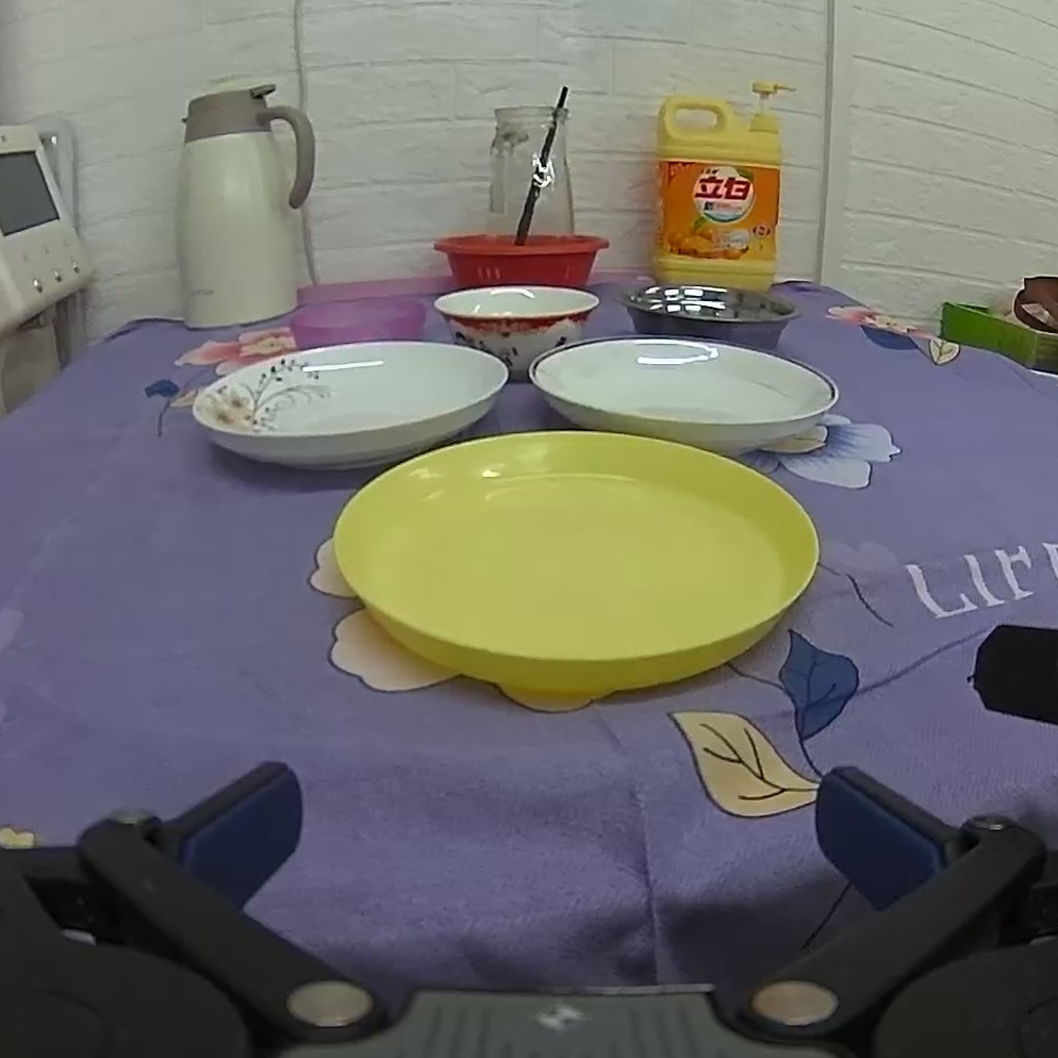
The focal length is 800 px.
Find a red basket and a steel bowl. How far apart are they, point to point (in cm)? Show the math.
Red basket: pixel (479, 259), depth ≈ 74.1 cm
Steel bowl: pixel (745, 326), depth ≈ 52.3 cm
Offset in the image plane ≈ 25.4 cm
Depth offset = 74.1 − 52.3 = 21.8 cm
Distance = √(offset in the image plane² + depth offset²) = √(25.4² + 21.8²) = 33.5 cm
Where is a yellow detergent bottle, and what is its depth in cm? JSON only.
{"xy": [715, 234], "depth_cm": 83.0}
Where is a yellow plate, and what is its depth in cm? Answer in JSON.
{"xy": [574, 561], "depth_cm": 30.6}
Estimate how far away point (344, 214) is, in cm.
83.9
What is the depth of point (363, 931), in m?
0.163
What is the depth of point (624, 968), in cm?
16.7
